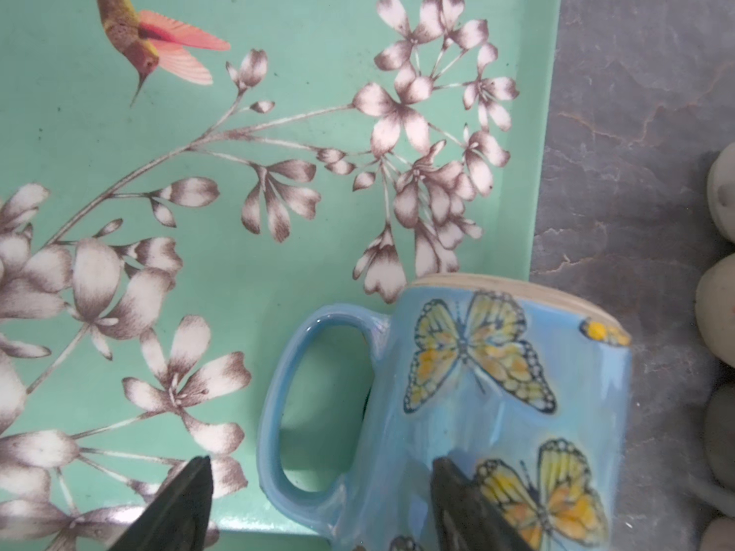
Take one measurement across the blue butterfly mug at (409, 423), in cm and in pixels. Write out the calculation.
Real size: about 12.8 cm
Opposite edges: (260, 423), (624, 423)
Apparent size = 624 - 260 = 364 px
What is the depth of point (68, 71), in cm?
14.1
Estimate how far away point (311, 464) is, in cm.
15.8
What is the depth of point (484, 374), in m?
0.099
